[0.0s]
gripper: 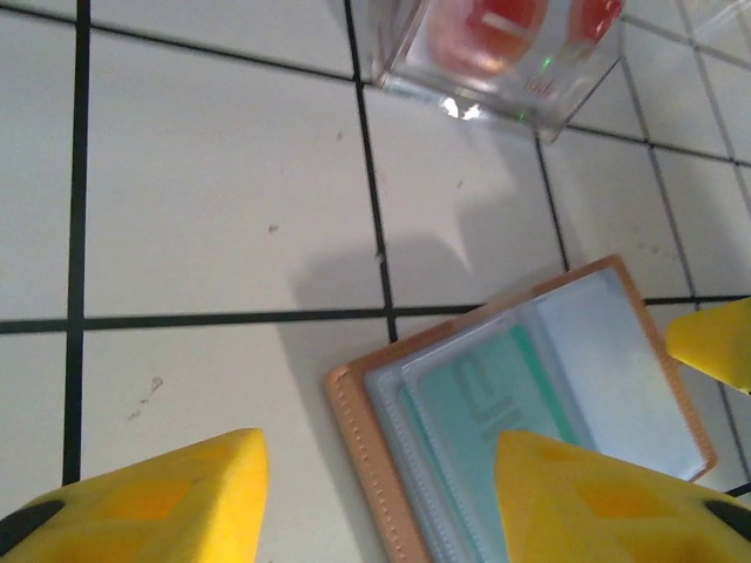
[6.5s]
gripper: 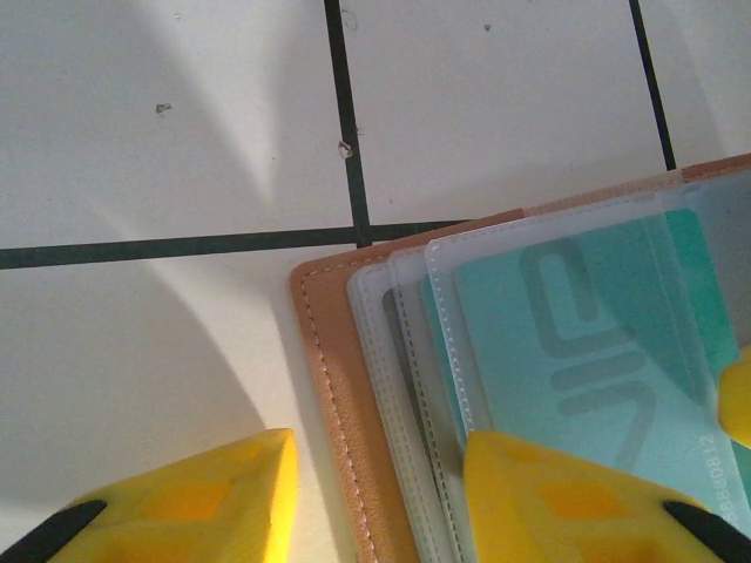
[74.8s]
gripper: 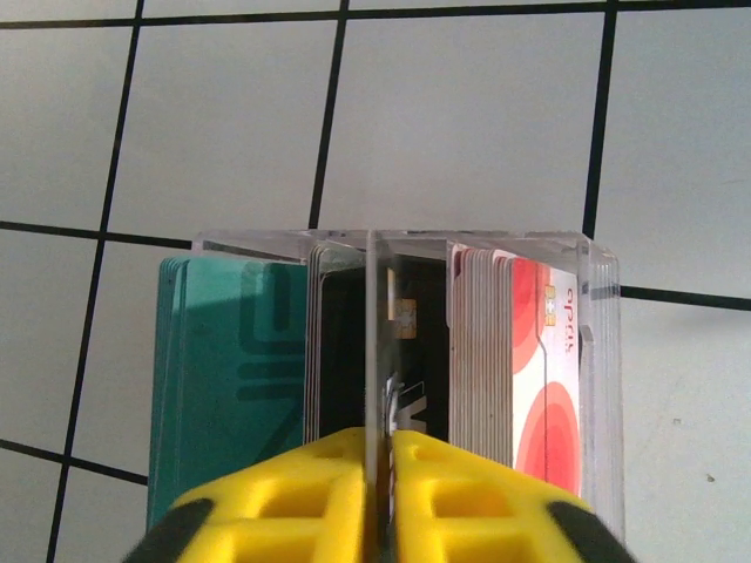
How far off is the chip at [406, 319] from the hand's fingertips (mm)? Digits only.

34

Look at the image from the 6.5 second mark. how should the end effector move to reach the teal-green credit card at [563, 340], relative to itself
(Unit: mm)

right 44, then up 11, then forward 25

